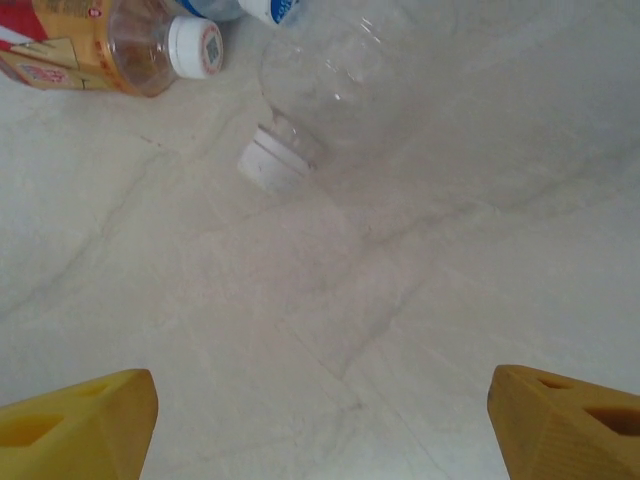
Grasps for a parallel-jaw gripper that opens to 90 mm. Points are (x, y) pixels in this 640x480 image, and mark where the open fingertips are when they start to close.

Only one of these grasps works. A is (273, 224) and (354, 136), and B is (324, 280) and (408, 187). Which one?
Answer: A

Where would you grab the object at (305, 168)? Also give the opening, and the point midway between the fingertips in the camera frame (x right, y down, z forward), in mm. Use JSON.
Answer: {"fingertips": [[244, 209], [352, 119]], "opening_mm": 70, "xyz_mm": [-9, -37, 195]}

